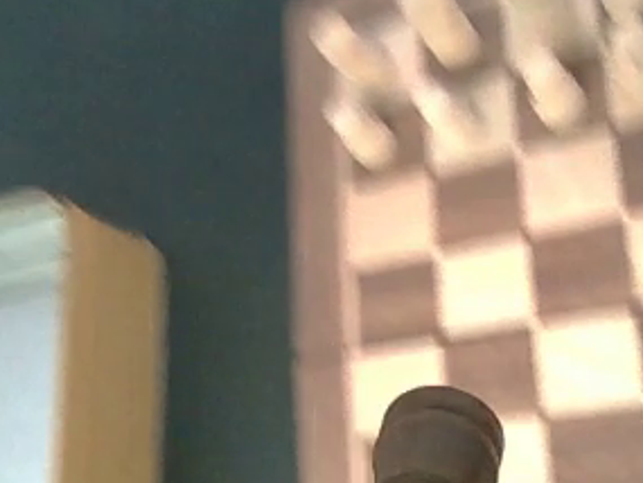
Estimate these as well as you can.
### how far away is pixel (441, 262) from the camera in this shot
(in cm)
29.3

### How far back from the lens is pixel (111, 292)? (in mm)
348

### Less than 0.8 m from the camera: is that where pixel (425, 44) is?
yes

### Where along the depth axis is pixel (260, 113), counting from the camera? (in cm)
38.3

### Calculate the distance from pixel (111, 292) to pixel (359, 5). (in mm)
145

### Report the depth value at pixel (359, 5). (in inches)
13.5

